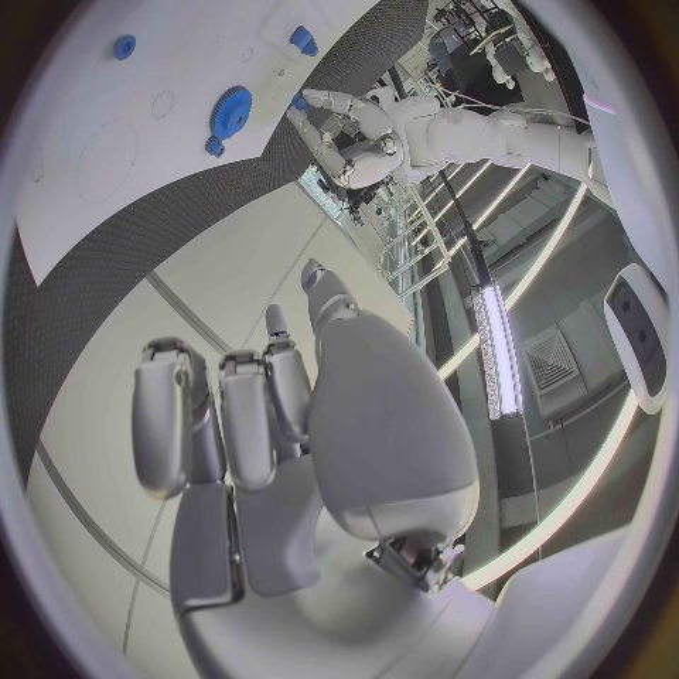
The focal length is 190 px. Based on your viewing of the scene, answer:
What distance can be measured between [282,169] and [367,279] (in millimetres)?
742

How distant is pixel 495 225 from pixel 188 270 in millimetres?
3733

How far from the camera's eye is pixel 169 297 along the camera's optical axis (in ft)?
1.69

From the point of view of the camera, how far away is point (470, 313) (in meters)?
1.92

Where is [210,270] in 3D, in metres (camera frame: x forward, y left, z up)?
(0.616, 0.464, 0.206)

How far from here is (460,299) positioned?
2047 millimetres

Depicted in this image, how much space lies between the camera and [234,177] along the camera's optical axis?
284 millimetres

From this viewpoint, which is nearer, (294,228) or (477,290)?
(477,290)

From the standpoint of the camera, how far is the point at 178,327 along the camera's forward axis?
1.771ft

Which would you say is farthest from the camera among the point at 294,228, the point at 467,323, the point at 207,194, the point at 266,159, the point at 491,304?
the point at 467,323

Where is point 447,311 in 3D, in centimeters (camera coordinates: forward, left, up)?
(208.7, -140.3, 26.6)

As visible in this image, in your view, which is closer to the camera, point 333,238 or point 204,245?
point 204,245

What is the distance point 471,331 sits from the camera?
1.82 m

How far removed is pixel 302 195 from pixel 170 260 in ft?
2.22

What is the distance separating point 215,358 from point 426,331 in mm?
2079

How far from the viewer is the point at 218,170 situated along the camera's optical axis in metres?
0.23

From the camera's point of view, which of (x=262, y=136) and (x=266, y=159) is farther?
(x=266, y=159)

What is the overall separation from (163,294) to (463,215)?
1087mm

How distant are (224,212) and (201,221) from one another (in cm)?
8.4

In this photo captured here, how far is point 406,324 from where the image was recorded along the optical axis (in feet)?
4.14

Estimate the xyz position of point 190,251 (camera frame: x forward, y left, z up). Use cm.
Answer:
(56.5, 53.1, 26.2)

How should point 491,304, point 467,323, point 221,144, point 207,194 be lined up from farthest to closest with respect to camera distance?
point 467,323 → point 491,304 → point 207,194 → point 221,144

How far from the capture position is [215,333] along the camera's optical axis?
2.064 ft
